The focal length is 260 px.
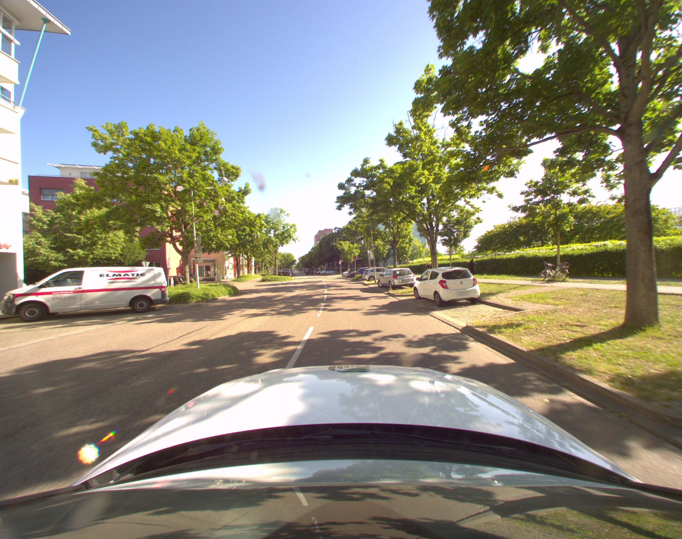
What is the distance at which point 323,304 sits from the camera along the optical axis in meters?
11.3

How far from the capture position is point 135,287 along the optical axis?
1077 centimetres

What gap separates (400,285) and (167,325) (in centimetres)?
1308

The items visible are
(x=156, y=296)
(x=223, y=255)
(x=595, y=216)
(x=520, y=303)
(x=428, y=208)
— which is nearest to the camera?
(x=520, y=303)

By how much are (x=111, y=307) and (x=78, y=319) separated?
1.01 meters

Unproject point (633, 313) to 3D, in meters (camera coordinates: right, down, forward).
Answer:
(5.71, 0.90, 5.07)

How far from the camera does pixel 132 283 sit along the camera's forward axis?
35.3 feet

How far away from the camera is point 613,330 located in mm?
4886

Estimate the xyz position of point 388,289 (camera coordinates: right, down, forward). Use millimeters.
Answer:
(2989, 1506, 18015)

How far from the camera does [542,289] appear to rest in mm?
10522

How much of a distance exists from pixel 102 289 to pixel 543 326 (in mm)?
14815

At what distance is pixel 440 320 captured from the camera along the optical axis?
7.39 m

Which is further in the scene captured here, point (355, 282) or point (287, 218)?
point (287, 218)

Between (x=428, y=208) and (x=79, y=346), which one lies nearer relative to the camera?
(x=79, y=346)

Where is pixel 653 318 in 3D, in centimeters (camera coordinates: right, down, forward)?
(638, 102, 528)

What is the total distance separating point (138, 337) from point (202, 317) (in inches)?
105

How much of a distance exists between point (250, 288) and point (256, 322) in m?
17.2

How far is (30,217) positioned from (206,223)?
13.5 metres

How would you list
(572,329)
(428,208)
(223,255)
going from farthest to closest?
(223,255) > (428,208) > (572,329)

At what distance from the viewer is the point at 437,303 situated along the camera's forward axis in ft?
32.9

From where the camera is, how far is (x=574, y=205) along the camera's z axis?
41.4 feet

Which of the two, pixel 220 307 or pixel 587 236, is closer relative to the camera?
pixel 220 307

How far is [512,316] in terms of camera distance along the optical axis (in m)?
6.85
